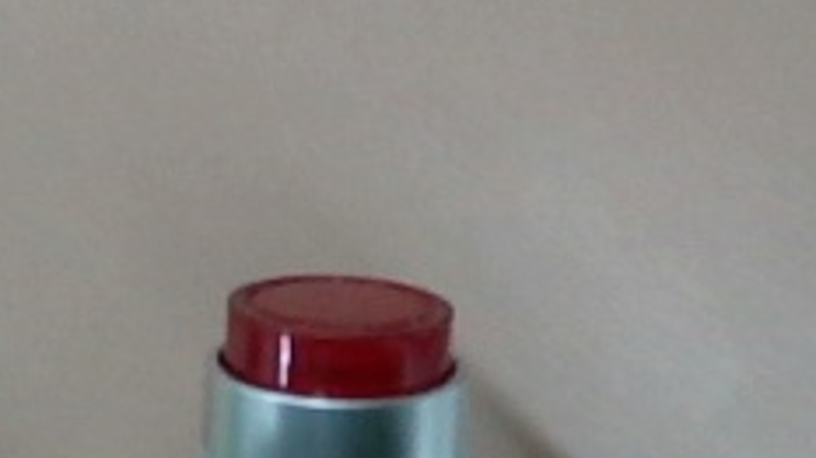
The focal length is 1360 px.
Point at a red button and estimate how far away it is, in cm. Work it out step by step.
Location: (334, 337)
Opposite edges: (229, 337), (450, 337)
Size in the image = 450 - 229 = 221 px
Real size: about 2.3 cm
Distance from the camera = focal length * real size / size in the image = 1360 * 2.3 / 221 = 14.2 cm
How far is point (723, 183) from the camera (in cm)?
49.2
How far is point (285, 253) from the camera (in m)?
0.472
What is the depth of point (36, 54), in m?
0.449
